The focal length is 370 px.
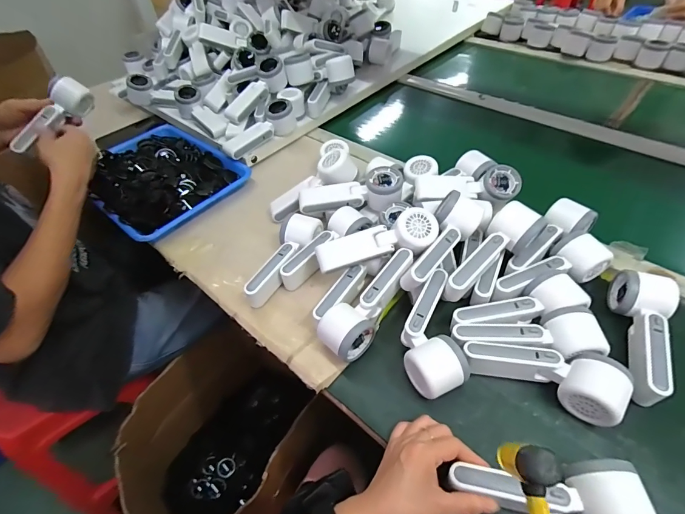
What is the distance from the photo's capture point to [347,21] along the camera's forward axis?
3.457ft

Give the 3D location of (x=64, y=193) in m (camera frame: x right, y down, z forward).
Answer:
(-0.405, -0.091, 0.524)

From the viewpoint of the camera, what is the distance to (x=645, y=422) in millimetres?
423

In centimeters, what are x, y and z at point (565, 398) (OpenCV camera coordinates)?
(24.0, 15.3, 41.7)

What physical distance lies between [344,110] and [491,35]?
2.105 feet

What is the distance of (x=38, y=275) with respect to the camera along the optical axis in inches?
17.99

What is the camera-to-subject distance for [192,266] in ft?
1.996

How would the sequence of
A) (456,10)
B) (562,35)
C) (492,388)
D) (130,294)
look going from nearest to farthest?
(492,388)
(130,294)
(562,35)
(456,10)

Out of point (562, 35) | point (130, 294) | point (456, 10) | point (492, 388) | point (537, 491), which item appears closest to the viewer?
point (537, 491)

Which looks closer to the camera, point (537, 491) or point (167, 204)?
point (537, 491)

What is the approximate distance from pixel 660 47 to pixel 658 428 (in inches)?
40.40

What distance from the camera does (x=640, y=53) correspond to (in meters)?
1.008

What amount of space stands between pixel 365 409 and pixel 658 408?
0.321m

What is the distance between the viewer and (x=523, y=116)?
3.001ft

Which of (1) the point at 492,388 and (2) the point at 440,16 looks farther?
(2) the point at 440,16

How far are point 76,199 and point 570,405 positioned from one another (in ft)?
2.303

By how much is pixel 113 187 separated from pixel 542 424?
791 millimetres

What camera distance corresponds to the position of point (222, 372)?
923 millimetres

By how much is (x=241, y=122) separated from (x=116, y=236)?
38.5 centimetres

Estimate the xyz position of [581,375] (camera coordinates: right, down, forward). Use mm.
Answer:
(257, 128, 418)

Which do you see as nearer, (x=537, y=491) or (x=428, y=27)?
(x=537, y=491)

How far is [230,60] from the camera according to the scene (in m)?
0.910

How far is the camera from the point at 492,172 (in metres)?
0.625
